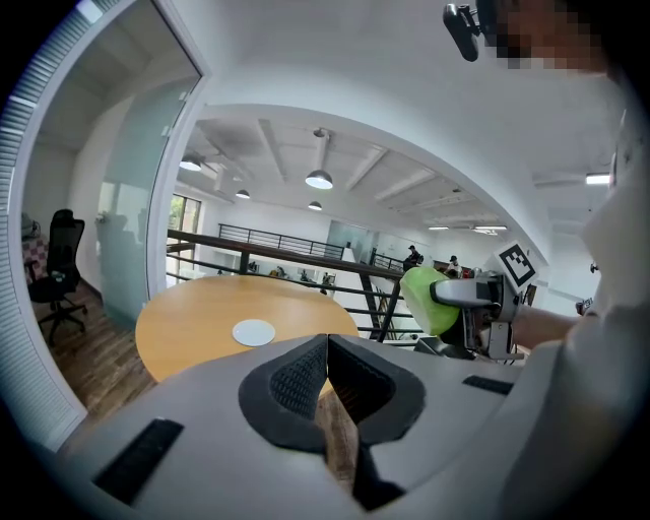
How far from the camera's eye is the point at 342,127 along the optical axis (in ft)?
3.65

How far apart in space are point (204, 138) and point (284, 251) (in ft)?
14.76

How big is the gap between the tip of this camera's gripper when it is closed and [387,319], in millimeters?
1429

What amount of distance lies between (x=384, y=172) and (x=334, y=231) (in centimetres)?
308.7

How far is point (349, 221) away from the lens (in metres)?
6.45

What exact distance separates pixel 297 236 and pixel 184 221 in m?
4.38

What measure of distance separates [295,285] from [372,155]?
4.30 metres

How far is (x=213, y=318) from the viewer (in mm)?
510

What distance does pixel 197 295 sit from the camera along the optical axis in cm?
62.8

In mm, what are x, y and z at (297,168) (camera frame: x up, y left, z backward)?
(3286, 1038, -5000)

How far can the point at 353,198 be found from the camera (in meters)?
6.33

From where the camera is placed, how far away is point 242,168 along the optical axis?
4627 mm

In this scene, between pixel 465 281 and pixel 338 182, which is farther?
pixel 338 182

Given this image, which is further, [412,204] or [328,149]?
[412,204]

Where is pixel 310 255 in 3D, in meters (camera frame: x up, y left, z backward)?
(0.028, 0.122, -1.183)

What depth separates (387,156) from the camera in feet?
11.36

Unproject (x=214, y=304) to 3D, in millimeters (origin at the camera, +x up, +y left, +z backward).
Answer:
(-210, 515, -605)

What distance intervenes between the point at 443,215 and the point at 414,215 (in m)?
1.35

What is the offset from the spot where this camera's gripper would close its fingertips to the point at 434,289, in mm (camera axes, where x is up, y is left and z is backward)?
(18, -114, -40)

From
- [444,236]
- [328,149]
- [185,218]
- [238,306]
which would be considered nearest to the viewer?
[238,306]

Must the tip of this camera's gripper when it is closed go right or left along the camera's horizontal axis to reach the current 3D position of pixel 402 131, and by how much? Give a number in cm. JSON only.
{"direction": "right", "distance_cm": 67.9}

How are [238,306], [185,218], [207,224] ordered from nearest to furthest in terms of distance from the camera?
1. [238,306]
2. [185,218]
3. [207,224]

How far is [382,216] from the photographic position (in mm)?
6557

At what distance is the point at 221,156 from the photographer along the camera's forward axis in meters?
3.64

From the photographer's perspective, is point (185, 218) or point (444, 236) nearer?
point (185, 218)

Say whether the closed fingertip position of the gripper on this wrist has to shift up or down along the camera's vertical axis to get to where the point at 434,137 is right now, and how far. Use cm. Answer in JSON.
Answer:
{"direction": "up", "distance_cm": 127.3}

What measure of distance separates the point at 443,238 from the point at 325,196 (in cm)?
590.3
